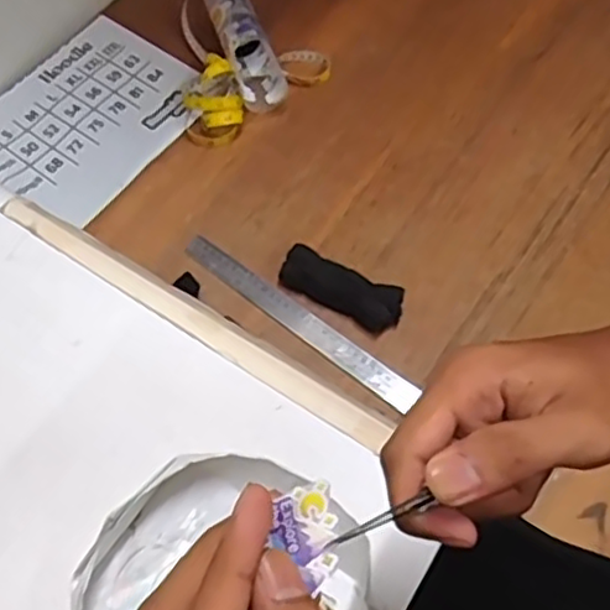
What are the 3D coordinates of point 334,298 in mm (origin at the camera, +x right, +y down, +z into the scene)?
(30, -6, 787)

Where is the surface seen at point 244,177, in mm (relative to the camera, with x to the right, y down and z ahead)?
(-69, -144, 866)

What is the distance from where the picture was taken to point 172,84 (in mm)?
926

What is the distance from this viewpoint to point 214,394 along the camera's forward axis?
1.869ft

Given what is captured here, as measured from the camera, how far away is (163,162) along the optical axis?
2.899 feet

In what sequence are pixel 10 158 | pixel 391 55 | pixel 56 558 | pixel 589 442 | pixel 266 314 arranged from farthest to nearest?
pixel 391 55 > pixel 10 158 > pixel 266 314 > pixel 56 558 > pixel 589 442

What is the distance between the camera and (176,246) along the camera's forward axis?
2.709 ft

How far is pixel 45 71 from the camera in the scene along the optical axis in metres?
0.94

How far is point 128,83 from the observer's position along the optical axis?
93.2 cm

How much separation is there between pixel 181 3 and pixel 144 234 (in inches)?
14.03

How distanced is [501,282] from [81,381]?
17.88 inches

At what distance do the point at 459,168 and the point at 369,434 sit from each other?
43.3cm

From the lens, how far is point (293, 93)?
913 millimetres

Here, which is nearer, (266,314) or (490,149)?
(266,314)

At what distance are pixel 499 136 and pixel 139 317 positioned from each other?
520 mm

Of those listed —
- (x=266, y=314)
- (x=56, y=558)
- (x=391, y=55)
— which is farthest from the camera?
(x=391, y=55)

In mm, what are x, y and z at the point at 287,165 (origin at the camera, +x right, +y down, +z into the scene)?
(-20, -160, 878)

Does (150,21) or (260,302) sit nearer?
(260,302)

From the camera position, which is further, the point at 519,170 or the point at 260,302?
the point at 519,170

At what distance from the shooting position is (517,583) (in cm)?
69.2

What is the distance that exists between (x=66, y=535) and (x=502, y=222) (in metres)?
0.56

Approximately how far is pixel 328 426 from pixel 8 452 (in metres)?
0.23

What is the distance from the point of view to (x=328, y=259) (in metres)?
0.82
